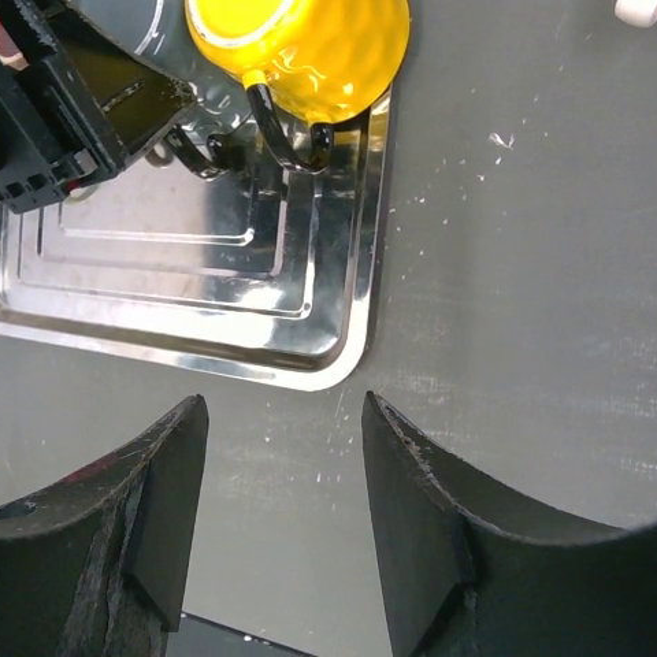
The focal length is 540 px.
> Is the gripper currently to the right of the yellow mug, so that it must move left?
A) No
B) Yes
A) No
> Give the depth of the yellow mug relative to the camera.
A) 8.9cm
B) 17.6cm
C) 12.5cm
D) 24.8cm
D) 24.8cm
